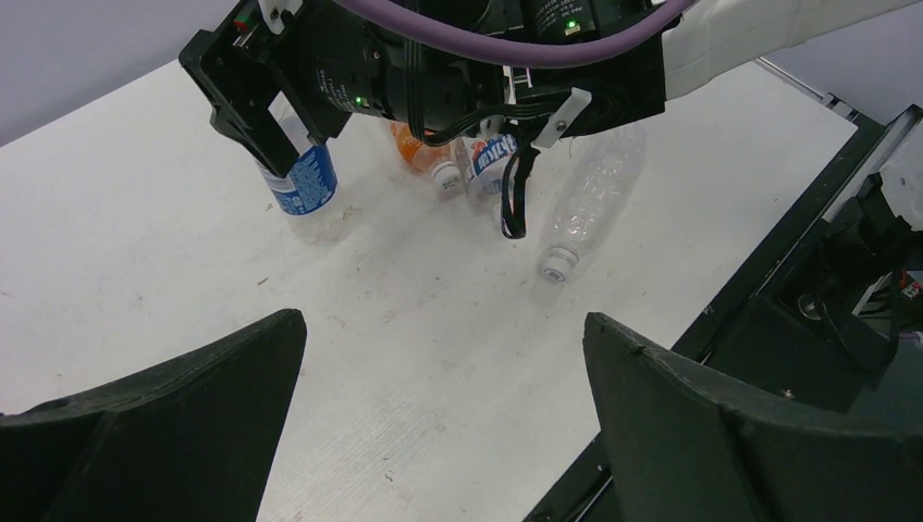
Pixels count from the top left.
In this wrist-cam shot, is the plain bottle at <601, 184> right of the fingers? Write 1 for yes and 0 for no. 1
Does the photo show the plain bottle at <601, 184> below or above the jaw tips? above
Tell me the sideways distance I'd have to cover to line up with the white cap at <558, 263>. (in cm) 10.4 right
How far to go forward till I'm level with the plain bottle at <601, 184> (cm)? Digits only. 34.1
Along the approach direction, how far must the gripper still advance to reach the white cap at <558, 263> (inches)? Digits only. 8.9
